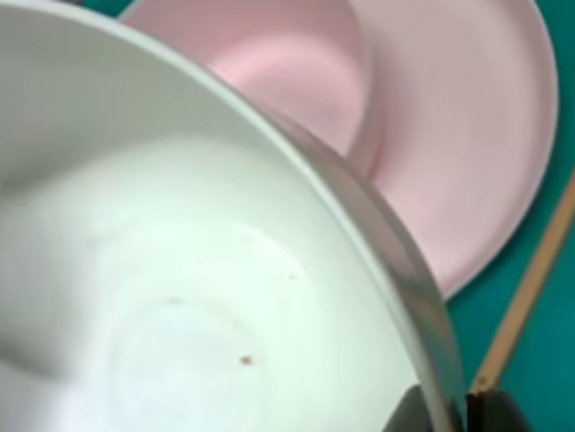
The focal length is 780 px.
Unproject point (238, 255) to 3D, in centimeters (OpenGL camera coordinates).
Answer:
(-0.8, -0.7, -14.1)

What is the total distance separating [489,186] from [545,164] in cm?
2.8

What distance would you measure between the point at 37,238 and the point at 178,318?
0.027m

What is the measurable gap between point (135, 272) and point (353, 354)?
4.2 cm

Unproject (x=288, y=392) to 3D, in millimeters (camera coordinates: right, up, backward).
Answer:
(1, -30, -140)

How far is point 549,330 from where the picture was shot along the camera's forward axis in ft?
0.866

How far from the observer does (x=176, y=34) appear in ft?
1.096

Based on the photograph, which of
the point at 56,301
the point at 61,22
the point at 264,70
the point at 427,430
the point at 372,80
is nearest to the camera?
the point at 427,430

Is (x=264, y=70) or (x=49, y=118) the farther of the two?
(x=264, y=70)

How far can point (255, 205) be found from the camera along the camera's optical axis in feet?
0.442

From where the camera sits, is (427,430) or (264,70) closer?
(427,430)

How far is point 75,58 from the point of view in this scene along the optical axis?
116 mm

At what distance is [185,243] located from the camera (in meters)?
0.143

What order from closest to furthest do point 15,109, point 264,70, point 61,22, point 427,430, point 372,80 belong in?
1. point 427,430
2. point 61,22
3. point 15,109
4. point 372,80
5. point 264,70

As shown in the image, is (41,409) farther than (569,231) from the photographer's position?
No

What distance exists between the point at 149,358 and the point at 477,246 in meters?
0.155

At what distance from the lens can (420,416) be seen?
0.083 m

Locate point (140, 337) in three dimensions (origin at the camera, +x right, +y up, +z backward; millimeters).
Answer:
(-25, -21, -151)

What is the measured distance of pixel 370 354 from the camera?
129 millimetres

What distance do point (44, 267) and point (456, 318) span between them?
0.551 ft

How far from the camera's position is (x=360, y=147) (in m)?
0.295

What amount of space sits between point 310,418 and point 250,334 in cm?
1.8

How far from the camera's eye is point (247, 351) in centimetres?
14.3
